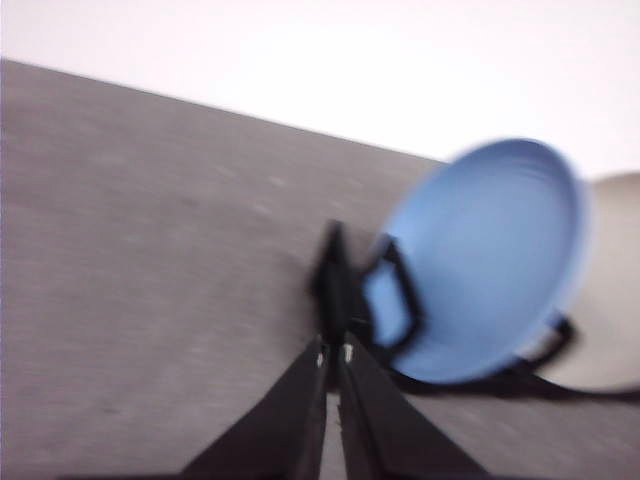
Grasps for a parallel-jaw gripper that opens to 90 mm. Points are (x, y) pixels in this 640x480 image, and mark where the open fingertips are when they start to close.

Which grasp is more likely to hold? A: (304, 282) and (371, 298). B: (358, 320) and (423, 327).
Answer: A

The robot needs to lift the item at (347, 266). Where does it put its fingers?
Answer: [[305, 286], [370, 295]]

